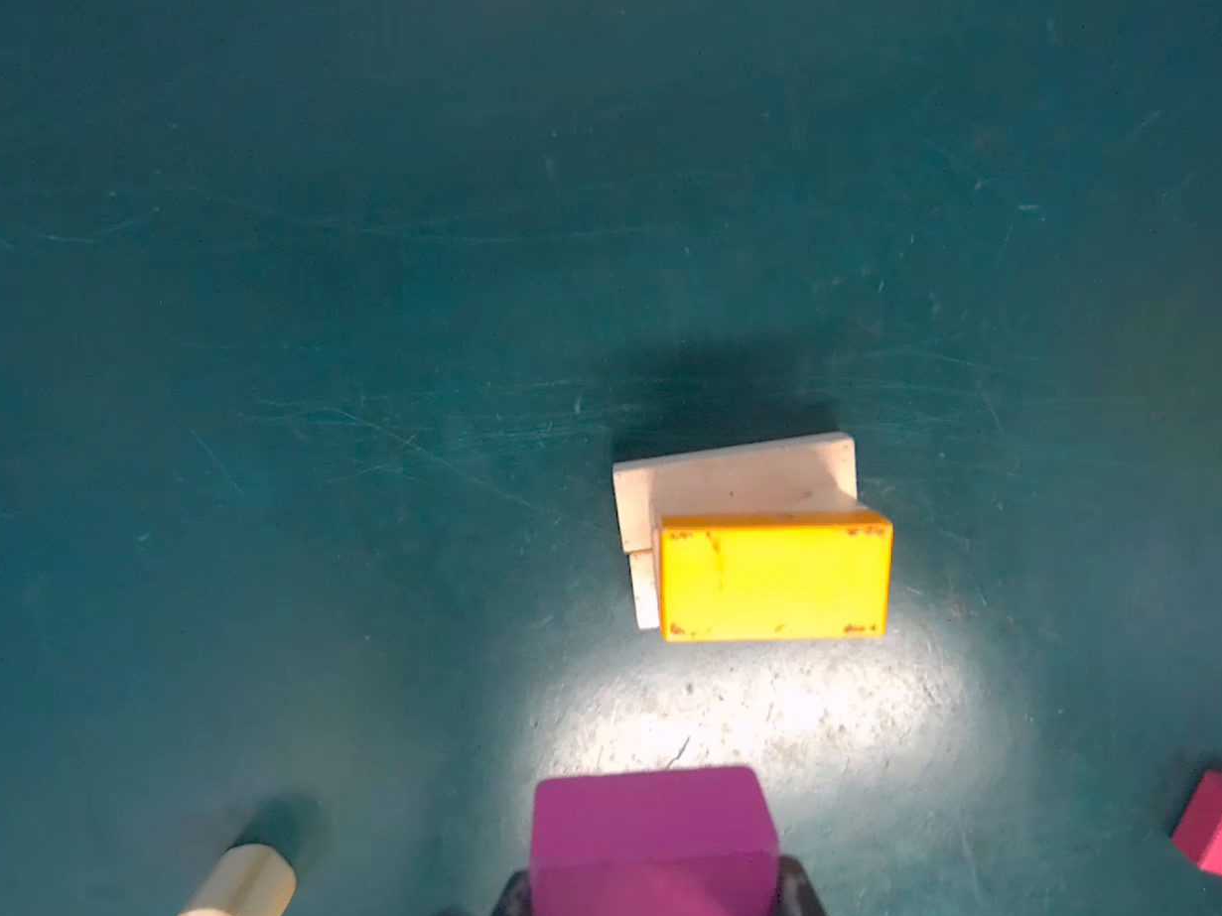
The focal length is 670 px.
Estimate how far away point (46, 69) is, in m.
0.19
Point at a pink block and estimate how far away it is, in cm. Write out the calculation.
Location: (653, 850)
Endpoints: (534, 915), (773, 902)
Span in the image = sqrt((773 - 534)^2 + (915 - 902)^2) = 239 px
Actual span ≈ 3.0 cm
Depth = focal length * actual span / span in the image = 670 * 3.0 / 239 = 8.4 cm
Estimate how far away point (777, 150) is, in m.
0.20
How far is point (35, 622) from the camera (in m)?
0.23
